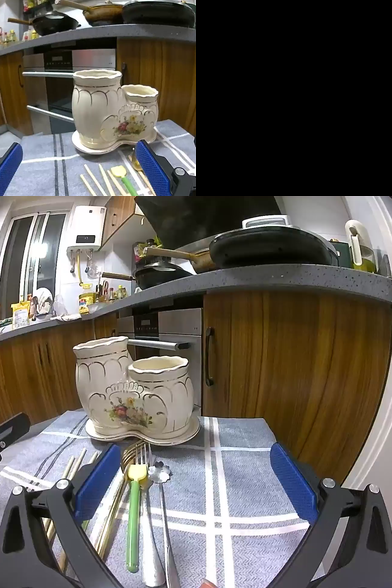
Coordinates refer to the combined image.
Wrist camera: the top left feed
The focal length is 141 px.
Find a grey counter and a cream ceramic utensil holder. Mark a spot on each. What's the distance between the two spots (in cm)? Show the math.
Grey counter: at (125, 30), depth ~ 41.1 cm
Cream ceramic utensil holder: at (114, 112), depth ~ 21.8 cm
Gap in the image plane ~ 27.8 cm
Depth gap = 41.1 - 21.8 = 19.3 cm
Total distance = sqrt(gap in the image plane**2 + depth gap**2) = sqrt(27.8**2 + 19.3**2) = 33.8 cm
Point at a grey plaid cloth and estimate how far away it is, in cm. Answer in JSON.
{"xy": [43, 154], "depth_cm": 26.4}
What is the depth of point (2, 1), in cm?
119.1
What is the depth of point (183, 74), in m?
0.367
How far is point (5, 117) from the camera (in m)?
1.225
